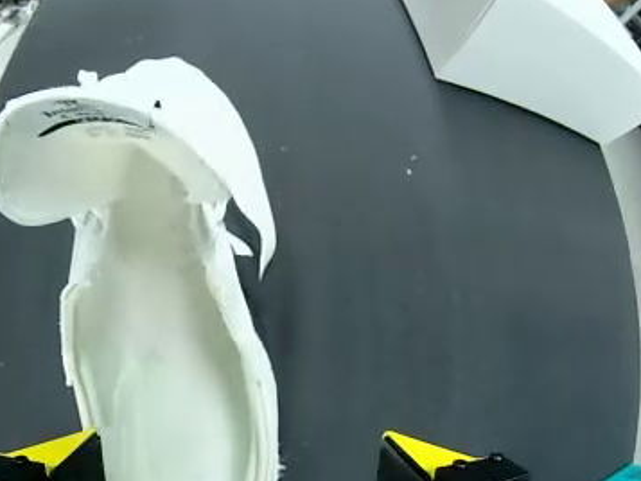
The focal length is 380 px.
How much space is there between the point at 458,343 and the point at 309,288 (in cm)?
11.9

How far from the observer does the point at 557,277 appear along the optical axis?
311mm

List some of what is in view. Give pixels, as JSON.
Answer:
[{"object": "white shoe", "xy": [160, 404]}]

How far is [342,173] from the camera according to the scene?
27.5 centimetres

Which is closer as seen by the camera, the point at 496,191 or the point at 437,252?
the point at 437,252

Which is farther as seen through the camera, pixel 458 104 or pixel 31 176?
pixel 458 104

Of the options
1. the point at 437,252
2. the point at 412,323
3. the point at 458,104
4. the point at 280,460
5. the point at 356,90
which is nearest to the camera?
the point at 280,460

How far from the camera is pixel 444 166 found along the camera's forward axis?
12.04 inches

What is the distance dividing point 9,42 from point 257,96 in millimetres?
1645

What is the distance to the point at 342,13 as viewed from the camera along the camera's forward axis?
1.133 ft

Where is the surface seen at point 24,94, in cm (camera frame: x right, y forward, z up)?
(-23.7, 23.3, 14.0)

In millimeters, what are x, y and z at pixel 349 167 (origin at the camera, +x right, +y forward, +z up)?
(22, 278, 54)

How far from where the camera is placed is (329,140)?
282mm

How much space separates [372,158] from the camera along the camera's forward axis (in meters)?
0.287

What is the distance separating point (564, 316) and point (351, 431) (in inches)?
9.28

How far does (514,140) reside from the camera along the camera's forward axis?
1.147 ft

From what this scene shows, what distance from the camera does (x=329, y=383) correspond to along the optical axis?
8.83 inches

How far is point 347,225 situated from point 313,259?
3.6cm
